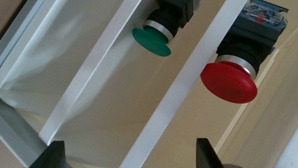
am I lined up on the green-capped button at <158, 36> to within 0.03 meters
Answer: No
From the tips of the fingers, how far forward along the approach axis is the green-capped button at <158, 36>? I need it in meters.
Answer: 0.031 meters
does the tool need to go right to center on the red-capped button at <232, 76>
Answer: Yes
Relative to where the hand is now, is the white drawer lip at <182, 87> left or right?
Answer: Right
